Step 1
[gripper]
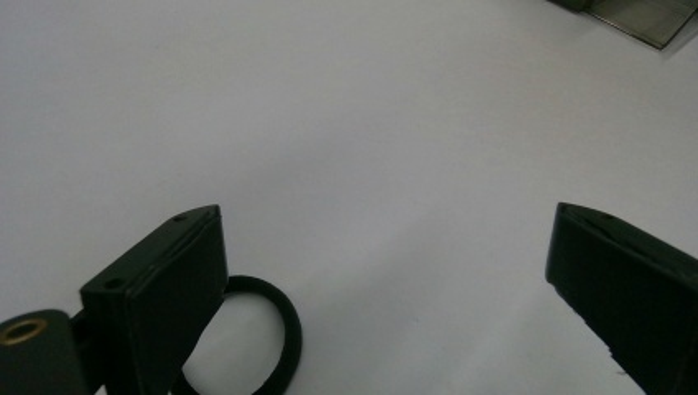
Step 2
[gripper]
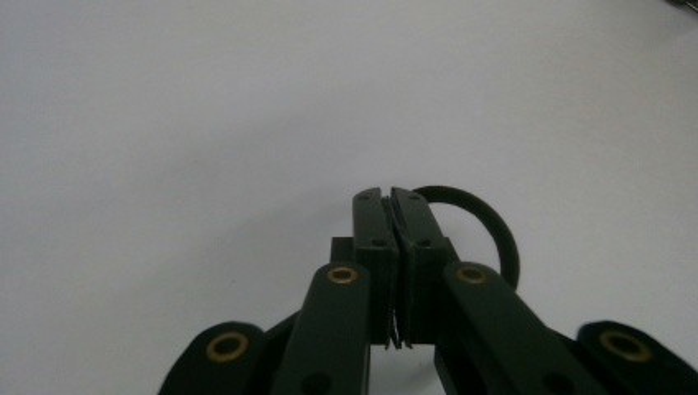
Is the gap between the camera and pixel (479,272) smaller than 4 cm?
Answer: No
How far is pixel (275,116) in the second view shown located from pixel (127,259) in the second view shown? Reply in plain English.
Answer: Roughly 8.8 cm in a straight line.
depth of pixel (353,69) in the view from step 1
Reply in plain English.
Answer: Approximately 22.3 cm.
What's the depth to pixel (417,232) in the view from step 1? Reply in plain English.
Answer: 15.4 cm or so.
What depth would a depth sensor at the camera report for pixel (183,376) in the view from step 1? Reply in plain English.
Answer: It's 11.3 cm away.
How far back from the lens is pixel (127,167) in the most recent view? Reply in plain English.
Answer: About 15.1 cm from the camera.
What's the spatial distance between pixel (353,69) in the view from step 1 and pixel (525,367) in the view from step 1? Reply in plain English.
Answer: Just about 18.1 cm.
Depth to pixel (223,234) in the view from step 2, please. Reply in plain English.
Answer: Roughly 14.0 cm from the viewpoint.
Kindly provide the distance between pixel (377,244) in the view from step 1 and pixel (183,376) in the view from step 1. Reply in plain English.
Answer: Around 8.3 cm, point to point.
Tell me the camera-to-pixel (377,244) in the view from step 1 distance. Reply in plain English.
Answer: I'd estimate 14.9 cm.
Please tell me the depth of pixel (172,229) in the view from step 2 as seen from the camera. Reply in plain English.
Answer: 13.9 cm or so.
